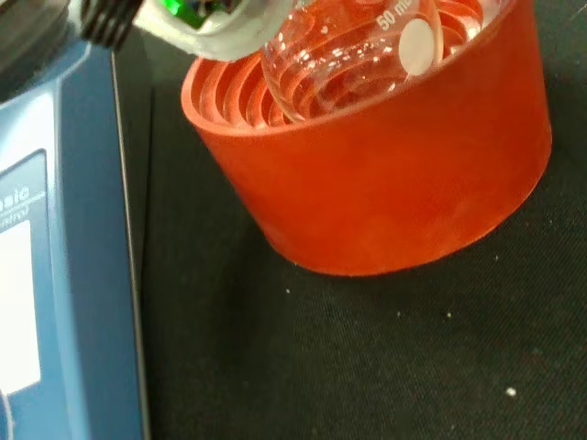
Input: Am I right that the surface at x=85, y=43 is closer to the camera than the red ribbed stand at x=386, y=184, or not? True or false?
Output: False.
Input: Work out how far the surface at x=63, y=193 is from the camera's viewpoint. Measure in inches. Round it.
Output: About 5 in.
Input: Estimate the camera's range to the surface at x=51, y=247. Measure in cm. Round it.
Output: About 13 cm.
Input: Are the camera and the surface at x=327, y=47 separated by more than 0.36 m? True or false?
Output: False.
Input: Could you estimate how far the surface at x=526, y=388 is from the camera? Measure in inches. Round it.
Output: About 4 in.
